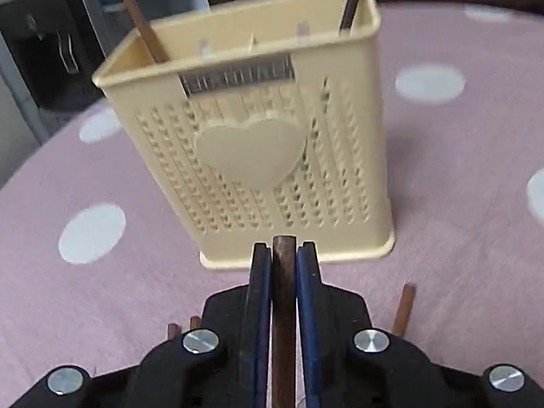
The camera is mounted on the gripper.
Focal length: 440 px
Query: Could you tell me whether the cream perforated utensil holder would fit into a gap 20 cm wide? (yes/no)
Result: Yes
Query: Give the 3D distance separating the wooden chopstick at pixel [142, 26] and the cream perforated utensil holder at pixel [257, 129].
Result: Approximately 10.3 cm
